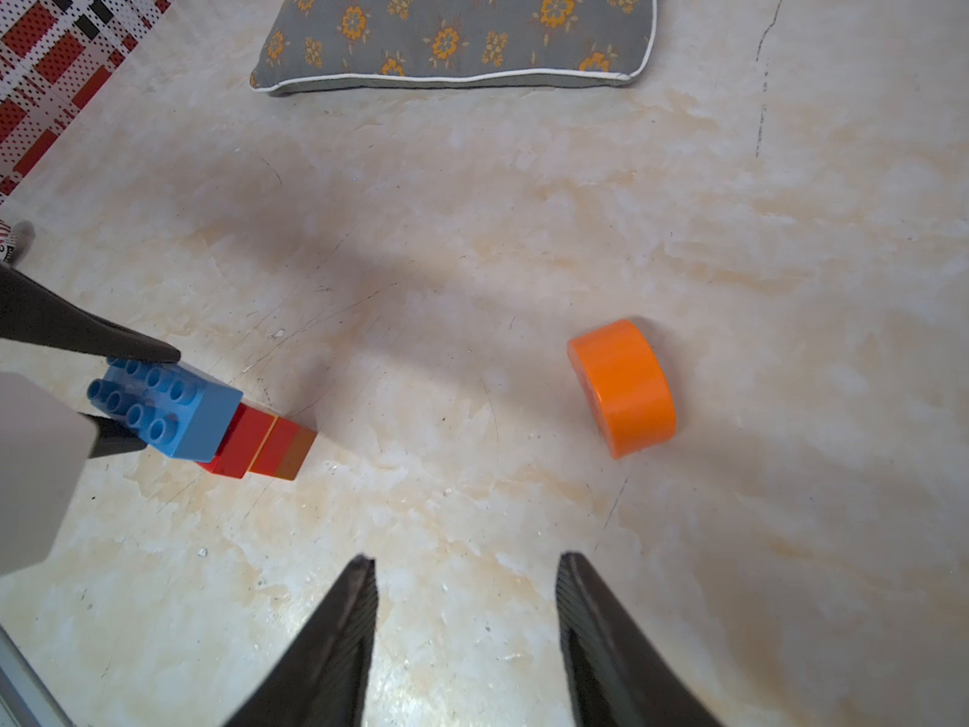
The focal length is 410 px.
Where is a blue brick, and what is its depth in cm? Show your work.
Pixel: (168, 400)
Opposite edges: (104, 375), (224, 433)
Span in the image = sqrt((224 - 104)^2 + (433 - 375)^2) = 133 px
True span ≈ 5.8 cm
Distance = focal length * true span / span in the image = 410 * 5.8 / 133 = 17.9 cm
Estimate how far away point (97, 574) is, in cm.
27.2
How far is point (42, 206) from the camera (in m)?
0.469
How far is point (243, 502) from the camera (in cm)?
26.4
